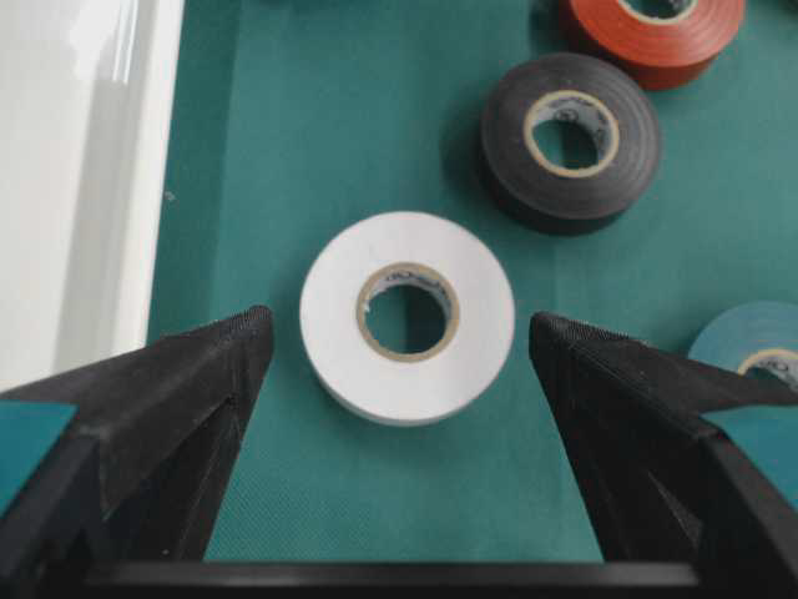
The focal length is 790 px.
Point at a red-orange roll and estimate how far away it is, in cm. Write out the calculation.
Position in the image: (663, 53)
Endpoints: (574, 44), (726, 44)
Size in the image = 726 - 574 = 152 px
Real size ≈ 6.0 cm
Distance = focal length · real size / size in the image = 790 · 6.0 / 152 = 31.2 cm
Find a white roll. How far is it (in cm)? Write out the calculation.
Position in the image: (389, 250)
Endpoints: (301, 318), (514, 318)
Size in the image = 514 - 301 = 213 px
Real size ≈ 7.4 cm
Distance = focal length · real size / size in the image = 790 · 7.4 / 213 = 27.4 cm
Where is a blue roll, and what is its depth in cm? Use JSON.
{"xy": [754, 336], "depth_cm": 28.2}
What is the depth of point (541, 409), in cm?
28.8
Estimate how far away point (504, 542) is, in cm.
27.3
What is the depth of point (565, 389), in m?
0.151
